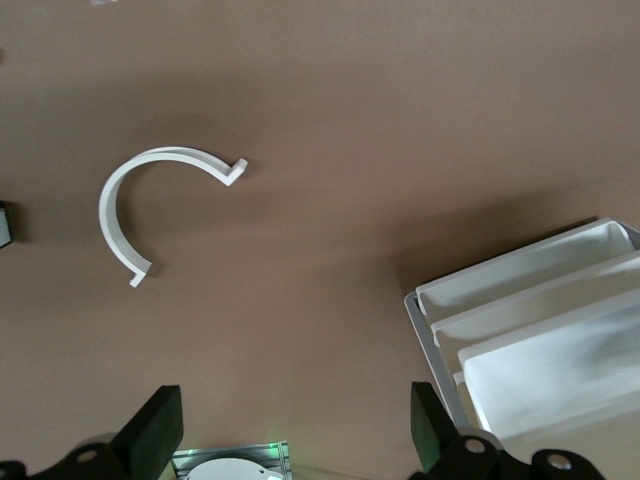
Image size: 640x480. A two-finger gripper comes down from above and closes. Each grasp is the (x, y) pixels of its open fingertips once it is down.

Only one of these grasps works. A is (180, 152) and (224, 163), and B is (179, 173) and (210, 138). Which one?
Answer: B

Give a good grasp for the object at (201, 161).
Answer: [[108, 162], [135, 182]]

